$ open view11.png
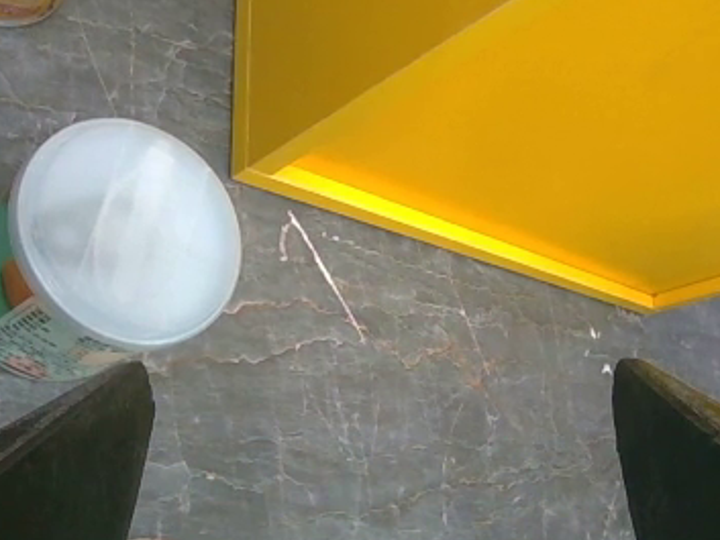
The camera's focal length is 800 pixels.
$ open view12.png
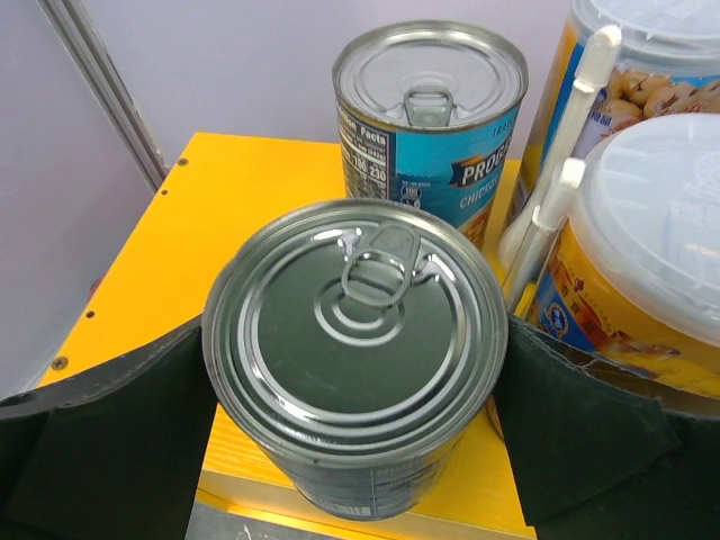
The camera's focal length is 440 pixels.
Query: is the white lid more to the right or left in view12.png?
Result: right
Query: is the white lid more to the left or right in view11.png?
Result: left
